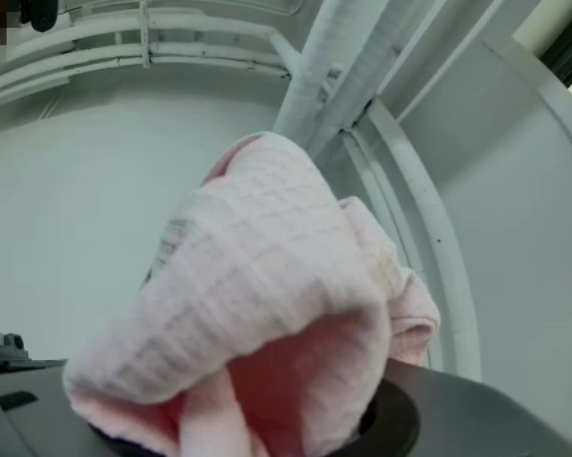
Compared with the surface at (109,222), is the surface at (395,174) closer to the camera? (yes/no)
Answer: No
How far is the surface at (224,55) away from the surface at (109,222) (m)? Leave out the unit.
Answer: 1.262
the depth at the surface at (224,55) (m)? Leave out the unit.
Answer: 1.064
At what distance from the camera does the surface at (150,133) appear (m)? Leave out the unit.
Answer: 0.729
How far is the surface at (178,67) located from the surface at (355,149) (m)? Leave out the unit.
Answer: 1.170
